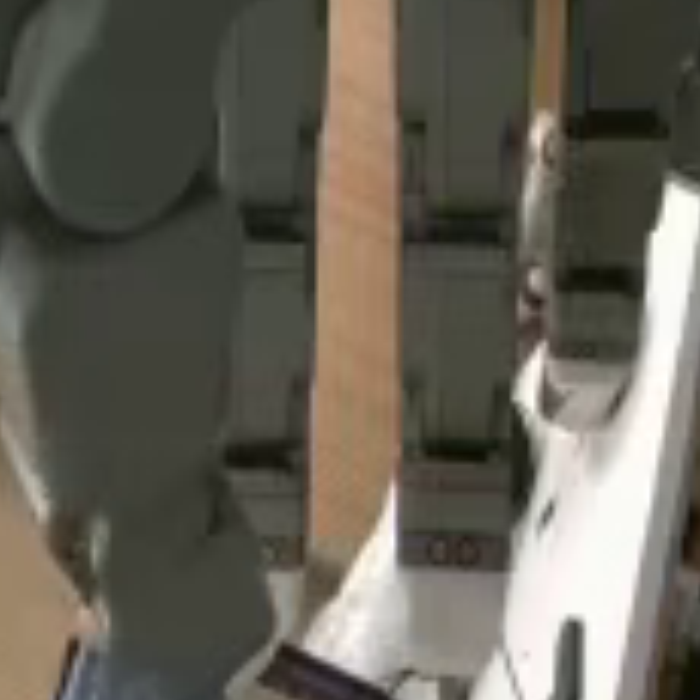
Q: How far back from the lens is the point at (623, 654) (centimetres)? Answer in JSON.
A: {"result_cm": 52}
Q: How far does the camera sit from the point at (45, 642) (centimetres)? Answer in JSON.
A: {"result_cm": 251}
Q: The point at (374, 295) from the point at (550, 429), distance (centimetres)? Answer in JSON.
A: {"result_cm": 188}
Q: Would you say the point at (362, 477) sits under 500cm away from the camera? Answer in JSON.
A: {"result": true}
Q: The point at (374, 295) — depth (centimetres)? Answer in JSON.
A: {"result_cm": 272}
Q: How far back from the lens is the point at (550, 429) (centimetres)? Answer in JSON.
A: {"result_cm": 86}
